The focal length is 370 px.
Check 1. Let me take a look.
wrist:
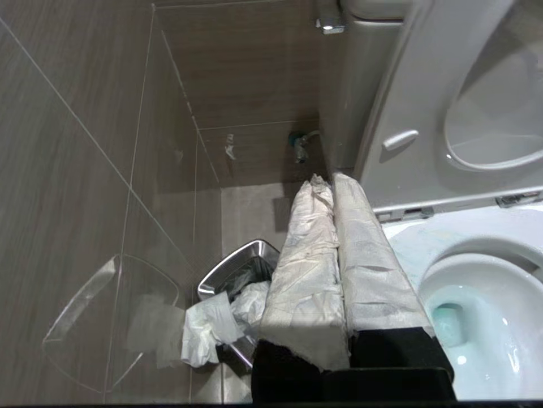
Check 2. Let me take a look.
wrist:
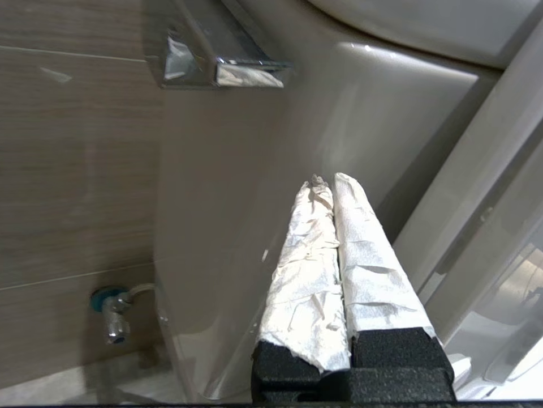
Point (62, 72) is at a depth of 32 centimeters.
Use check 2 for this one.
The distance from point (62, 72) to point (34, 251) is 24 centimeters.
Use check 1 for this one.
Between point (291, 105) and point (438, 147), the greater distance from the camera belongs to point (291, 105).
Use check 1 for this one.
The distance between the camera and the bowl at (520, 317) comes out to 59 centimeters.
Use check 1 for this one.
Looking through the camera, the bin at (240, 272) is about 73 centimeters away.
